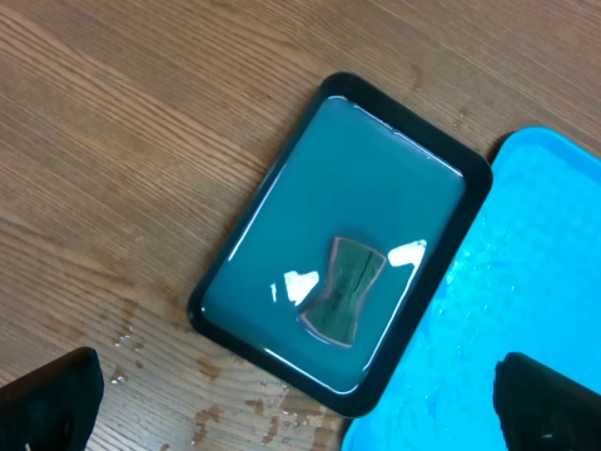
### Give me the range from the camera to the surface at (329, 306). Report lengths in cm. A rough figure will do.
39

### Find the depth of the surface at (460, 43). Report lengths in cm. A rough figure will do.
44

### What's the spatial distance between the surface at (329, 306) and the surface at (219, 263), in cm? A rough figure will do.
11

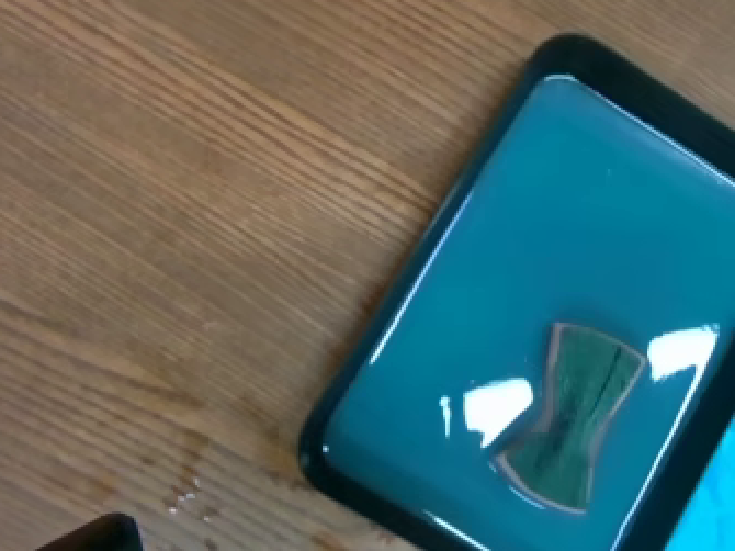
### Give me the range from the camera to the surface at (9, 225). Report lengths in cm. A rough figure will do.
41

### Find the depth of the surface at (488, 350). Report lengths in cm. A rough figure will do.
38

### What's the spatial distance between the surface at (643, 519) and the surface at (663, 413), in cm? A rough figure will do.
6

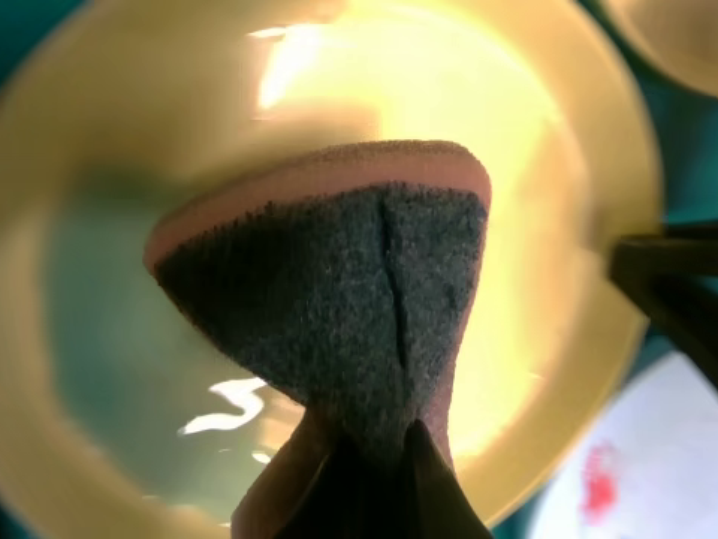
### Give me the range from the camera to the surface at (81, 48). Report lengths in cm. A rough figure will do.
10

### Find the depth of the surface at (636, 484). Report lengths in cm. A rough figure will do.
22

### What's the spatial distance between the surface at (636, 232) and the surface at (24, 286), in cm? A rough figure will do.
16

